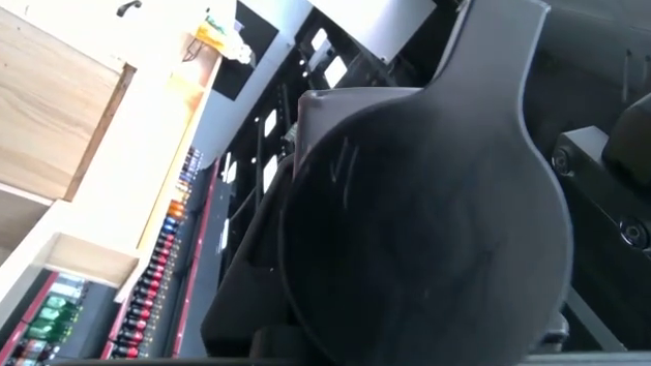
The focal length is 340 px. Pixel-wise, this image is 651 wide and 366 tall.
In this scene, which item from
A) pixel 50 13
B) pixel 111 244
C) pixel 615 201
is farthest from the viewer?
pixel 111 244

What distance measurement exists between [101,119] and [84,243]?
0.301 metres

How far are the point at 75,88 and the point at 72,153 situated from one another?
0.125 meters

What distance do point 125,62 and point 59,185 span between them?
0.927 feet

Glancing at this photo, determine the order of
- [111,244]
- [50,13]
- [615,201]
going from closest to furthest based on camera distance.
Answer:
1. [615,201]
2. [50,13]
3. [111,244]

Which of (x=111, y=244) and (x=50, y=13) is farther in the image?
(x=111, y=244)

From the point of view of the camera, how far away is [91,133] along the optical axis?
1.920ft

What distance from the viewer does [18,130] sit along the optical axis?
1.850ft

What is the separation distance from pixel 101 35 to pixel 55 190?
1.027 feet

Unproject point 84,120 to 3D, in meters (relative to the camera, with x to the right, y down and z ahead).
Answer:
(-0.408, -0.106, 0.571)

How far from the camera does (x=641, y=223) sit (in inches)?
7.13

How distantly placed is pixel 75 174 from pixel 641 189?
77.2cm

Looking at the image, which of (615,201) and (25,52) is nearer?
(615,201)

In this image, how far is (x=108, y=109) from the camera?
1.858ft

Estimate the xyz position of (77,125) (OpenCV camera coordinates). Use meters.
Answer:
(-0.422, -0.098, 0.573)

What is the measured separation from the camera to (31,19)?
48.2 centimetres

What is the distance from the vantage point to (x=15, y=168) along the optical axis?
59.4 centimetres

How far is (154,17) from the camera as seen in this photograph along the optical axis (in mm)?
687

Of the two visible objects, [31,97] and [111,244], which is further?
[111,244]

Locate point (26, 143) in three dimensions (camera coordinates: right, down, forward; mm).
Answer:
(-511, -68, 577)

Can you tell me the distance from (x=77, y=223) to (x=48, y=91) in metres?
0.285

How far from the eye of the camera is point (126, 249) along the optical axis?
754 mm

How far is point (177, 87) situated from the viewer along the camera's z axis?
4.946 feet
